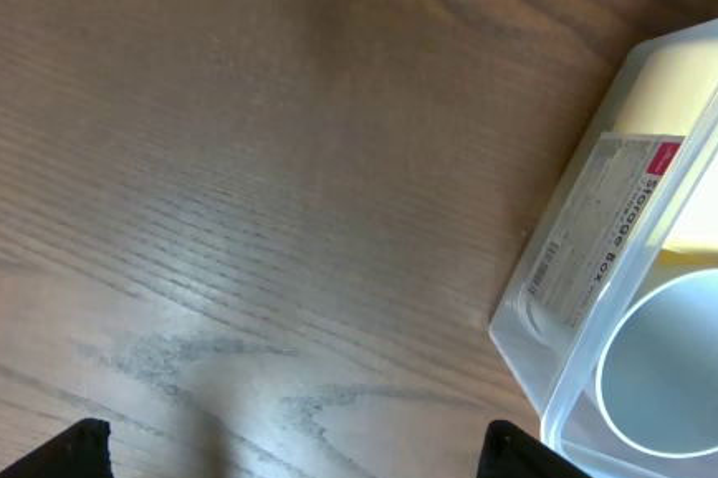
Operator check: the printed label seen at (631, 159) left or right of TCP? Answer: right
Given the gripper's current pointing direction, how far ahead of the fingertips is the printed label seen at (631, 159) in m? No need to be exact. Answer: 0.14
